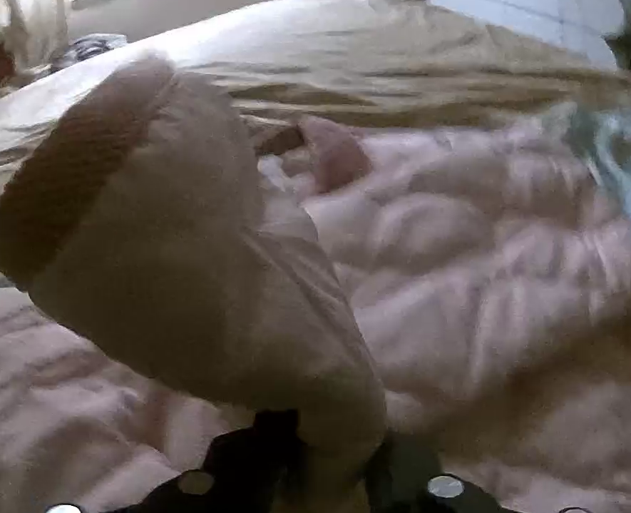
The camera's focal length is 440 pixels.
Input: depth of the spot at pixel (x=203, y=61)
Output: Roughly 32.2 in.
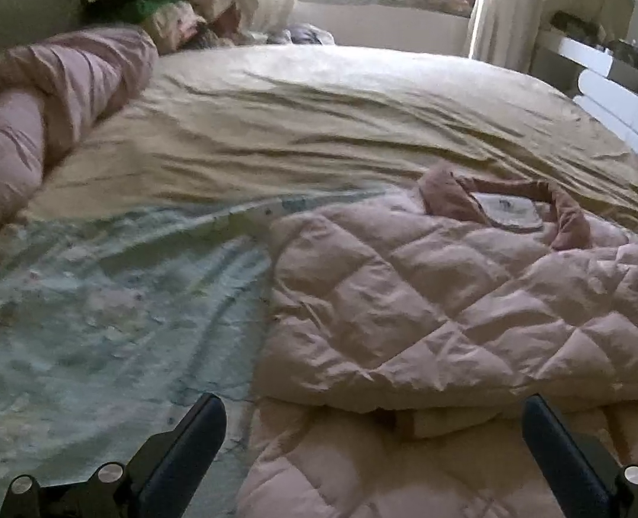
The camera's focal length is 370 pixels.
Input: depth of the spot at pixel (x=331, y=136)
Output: Roughly 23.8 in.
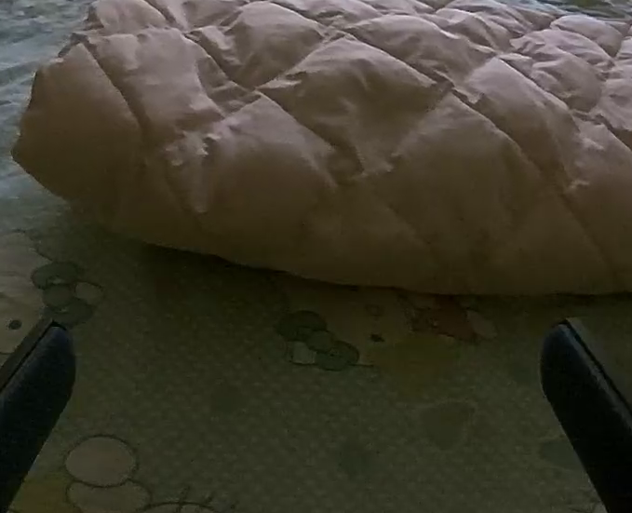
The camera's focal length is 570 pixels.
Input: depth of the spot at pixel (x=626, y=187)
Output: Roughly 11.1 in.
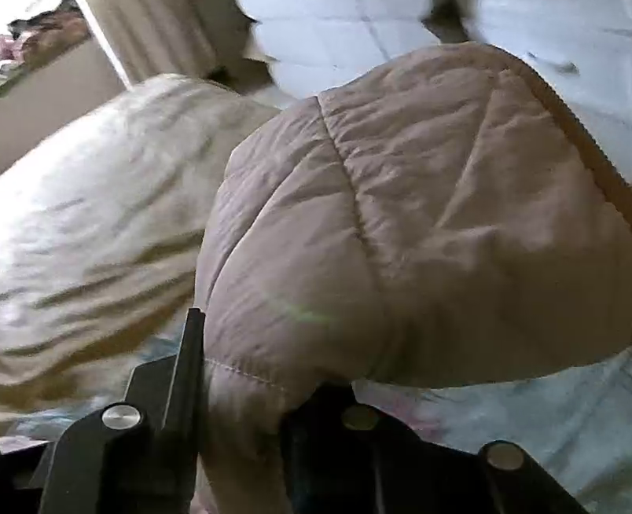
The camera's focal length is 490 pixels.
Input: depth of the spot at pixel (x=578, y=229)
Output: Roughly 3.4 in.
